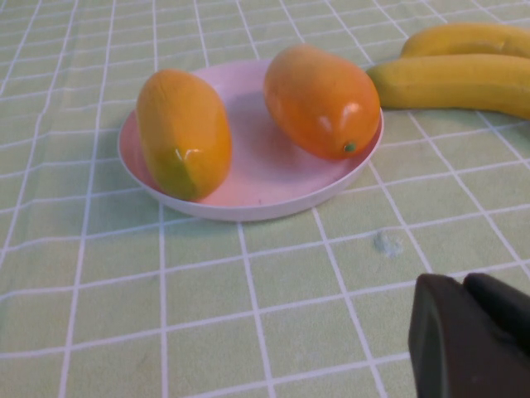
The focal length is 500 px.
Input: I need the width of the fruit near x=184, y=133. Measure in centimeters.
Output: 5.6cm.
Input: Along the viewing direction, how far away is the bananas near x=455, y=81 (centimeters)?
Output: 37.9cm.
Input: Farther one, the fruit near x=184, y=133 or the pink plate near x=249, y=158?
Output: The pink plate.
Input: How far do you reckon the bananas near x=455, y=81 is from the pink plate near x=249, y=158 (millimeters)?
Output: 165mm.
